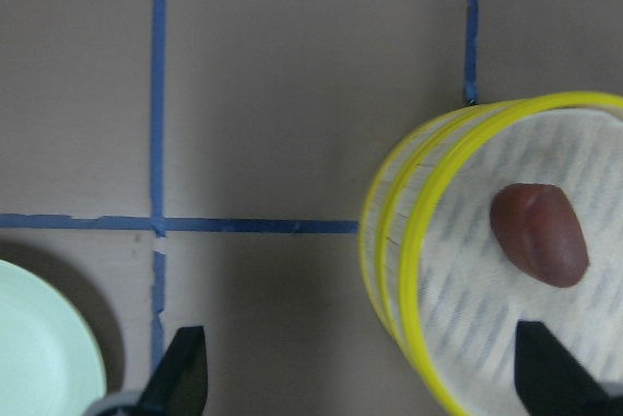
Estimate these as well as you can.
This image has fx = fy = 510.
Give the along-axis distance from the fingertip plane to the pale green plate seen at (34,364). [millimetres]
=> 199mm.
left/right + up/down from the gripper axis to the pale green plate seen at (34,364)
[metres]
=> Left: 0.223m; down: 0.120m.
